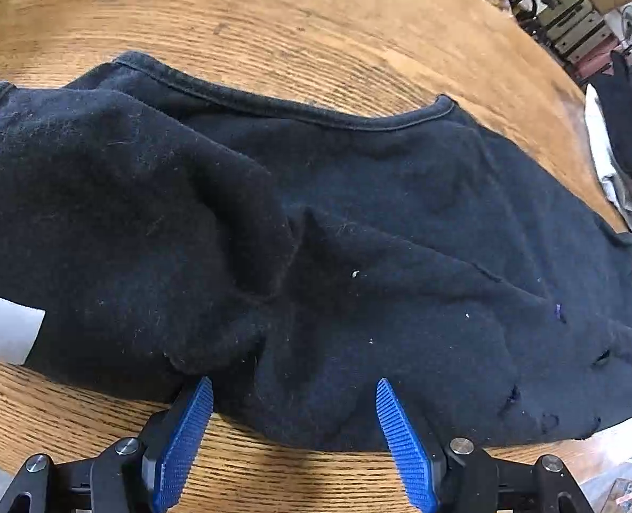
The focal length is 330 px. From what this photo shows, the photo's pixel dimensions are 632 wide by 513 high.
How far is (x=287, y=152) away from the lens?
0.516ft

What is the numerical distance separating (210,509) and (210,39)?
28.3 cm

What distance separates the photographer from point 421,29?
282mm

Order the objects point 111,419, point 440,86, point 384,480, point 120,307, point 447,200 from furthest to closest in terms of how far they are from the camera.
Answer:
point 440,86, point 447,200, point 384,480, point 111,419, point 120,307

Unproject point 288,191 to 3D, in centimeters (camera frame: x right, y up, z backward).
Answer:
(-1.3, 3.1, -15.3)

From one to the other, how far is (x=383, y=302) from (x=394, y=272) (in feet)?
0.051

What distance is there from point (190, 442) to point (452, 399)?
0.456 feet

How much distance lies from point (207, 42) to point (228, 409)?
0.745 ft

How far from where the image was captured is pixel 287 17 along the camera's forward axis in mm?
216

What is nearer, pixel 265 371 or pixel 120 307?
pixel 120 307

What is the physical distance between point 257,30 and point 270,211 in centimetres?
17.8

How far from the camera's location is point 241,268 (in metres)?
0.121

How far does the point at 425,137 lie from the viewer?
0.635ft

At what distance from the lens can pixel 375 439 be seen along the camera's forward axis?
5.60 inches

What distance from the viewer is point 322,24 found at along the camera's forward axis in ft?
0.743

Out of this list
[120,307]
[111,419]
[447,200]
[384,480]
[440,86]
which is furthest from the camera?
[440,86]

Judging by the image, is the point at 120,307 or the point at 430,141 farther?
the point at 430,141

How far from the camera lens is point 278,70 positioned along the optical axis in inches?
7.77

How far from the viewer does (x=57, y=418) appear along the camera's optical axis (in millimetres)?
106

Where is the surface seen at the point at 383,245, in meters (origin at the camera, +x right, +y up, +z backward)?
(0.032, 0.006, -0.158)

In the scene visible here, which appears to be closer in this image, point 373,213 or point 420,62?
point 373,213

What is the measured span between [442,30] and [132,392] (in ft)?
1.432

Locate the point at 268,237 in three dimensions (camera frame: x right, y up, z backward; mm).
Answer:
(-18, 7, -121)
